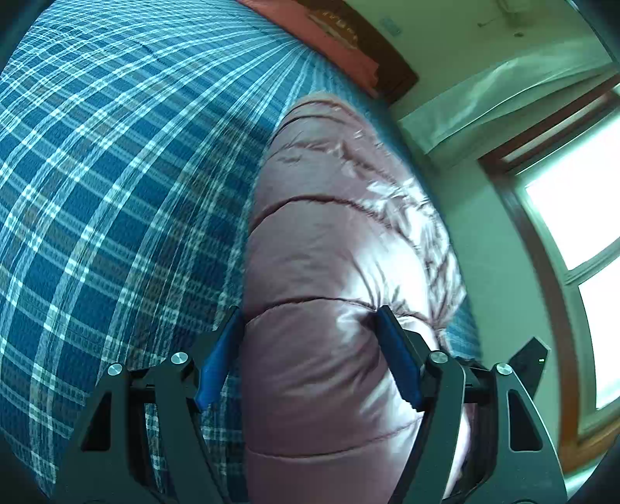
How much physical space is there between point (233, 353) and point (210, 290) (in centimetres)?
6.4

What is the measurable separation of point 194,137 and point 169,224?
94 mm

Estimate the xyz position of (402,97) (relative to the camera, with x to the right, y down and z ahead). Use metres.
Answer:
(0.696, -1.177, 1.444)

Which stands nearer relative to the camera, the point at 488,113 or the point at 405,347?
the point at 405,347

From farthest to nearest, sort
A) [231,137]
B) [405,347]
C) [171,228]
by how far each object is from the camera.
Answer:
[231,137] > [171,228] > [405,347]

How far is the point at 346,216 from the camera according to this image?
12.8 centimetres

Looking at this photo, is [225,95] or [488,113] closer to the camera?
[225,95]

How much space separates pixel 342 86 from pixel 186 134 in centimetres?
79.4

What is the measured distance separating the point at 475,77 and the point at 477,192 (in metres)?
0.477

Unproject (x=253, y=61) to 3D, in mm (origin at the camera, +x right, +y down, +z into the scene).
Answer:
(-106, -350, 327)

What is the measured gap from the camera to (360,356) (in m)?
0.093

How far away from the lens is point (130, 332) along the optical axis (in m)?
0.098

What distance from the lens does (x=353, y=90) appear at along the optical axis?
832mm

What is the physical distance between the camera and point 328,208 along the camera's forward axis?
0.422ft

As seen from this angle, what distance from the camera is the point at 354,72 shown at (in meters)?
1.010

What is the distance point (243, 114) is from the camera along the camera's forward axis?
0.800 ft

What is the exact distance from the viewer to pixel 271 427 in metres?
0.078

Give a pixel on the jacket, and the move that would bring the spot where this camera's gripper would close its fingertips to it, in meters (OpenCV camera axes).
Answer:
(341, 271), offset (0.014, -0.026, -0.020)
